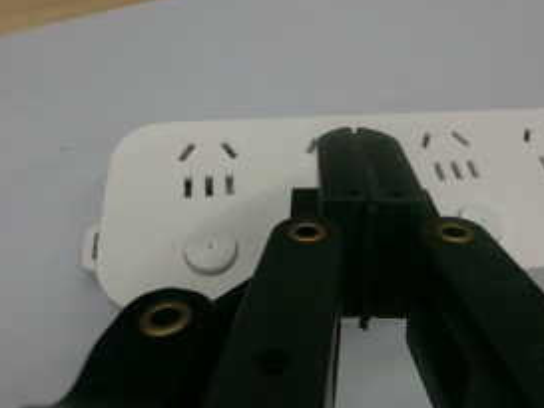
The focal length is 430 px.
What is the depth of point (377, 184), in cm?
8.7
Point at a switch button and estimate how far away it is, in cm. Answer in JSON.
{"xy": [210, 249], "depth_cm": 12.3}
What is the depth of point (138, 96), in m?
0.200
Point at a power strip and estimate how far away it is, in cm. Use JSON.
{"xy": [457, 194], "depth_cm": 14.8}
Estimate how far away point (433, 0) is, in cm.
27.9
